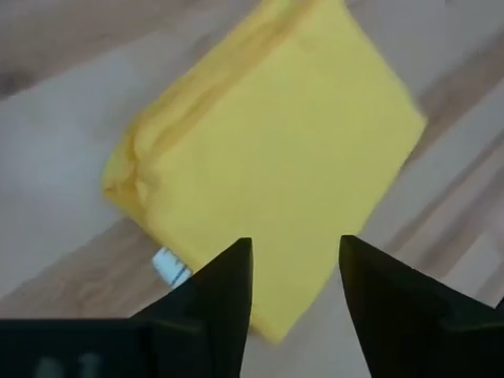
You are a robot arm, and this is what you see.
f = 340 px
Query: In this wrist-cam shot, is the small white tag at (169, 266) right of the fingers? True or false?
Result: False
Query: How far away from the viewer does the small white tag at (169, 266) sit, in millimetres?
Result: Approximately 200 mm
